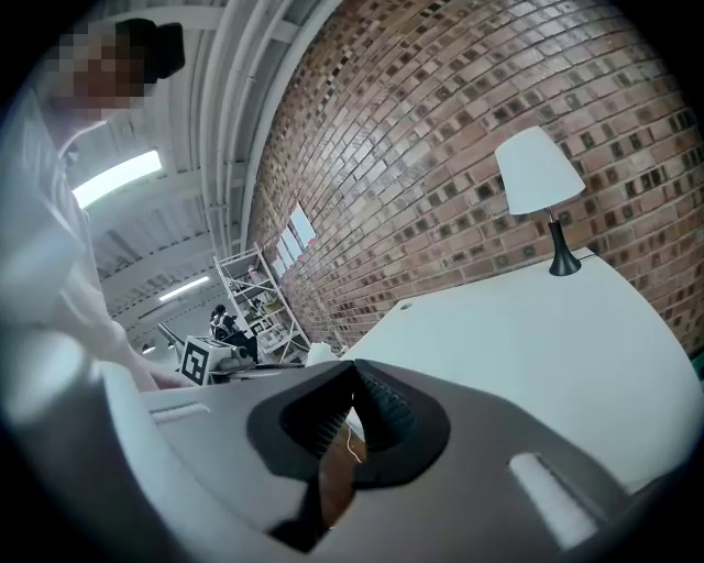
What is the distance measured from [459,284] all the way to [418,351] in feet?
1.258

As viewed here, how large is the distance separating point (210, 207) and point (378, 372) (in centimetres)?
264.1

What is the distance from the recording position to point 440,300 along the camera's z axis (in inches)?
23.47

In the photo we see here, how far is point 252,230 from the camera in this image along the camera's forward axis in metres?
2.208

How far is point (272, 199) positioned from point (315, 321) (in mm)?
1351

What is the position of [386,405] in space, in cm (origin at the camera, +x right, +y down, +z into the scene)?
(1.6, 6.3, 7.1)

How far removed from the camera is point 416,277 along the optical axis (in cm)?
74.7

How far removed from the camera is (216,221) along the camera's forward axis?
2.121 meters

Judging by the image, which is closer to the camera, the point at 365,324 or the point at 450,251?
the point at 450,251

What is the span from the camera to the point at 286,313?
230.3 centimetres

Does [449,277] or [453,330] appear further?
[449,277]

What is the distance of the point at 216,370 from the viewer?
171mm

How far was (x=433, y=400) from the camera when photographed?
57mm

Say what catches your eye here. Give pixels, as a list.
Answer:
- white-shaded lamp [536, 169]

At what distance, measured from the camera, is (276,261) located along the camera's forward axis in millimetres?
1896

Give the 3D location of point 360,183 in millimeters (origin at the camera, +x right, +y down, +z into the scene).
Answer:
(30, -469, 738)

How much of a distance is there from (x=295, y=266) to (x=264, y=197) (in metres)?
0.821

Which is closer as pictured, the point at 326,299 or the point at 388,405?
the point at 388,405
